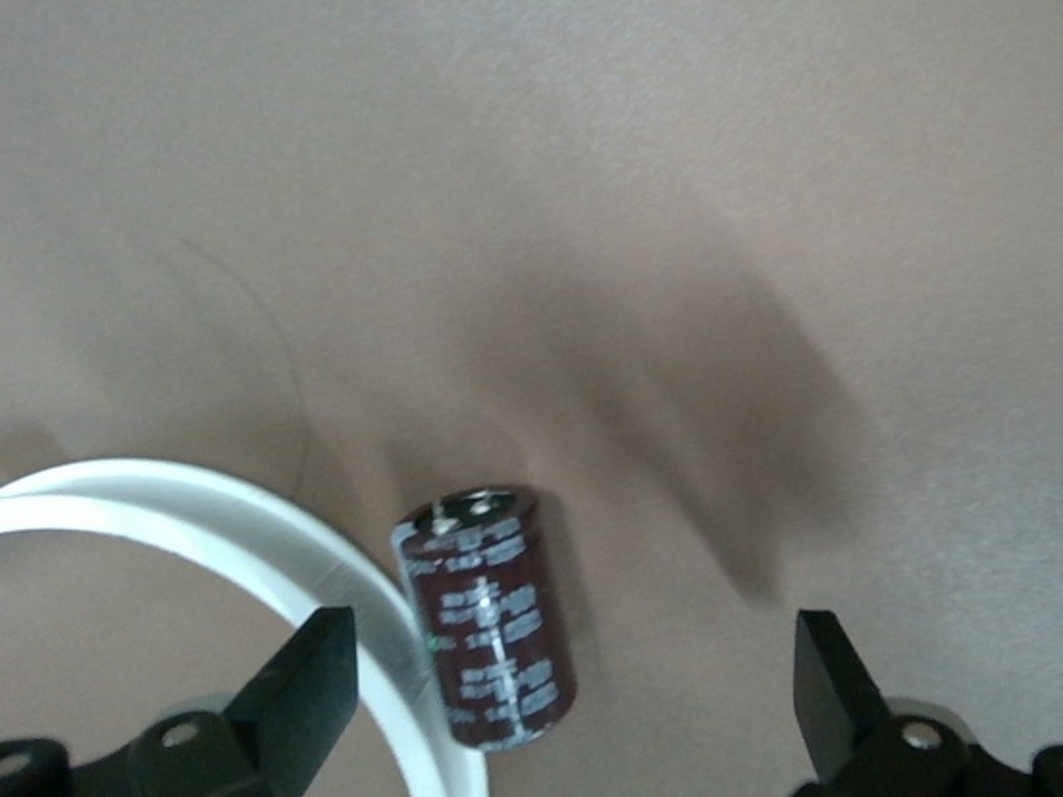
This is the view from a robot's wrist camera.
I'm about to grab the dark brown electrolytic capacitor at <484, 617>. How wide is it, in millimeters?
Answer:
26 millimeters
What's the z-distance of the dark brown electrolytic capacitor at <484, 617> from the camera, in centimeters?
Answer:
14.2 centimeters
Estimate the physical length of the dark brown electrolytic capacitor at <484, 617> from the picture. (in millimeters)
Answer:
53 millimeters
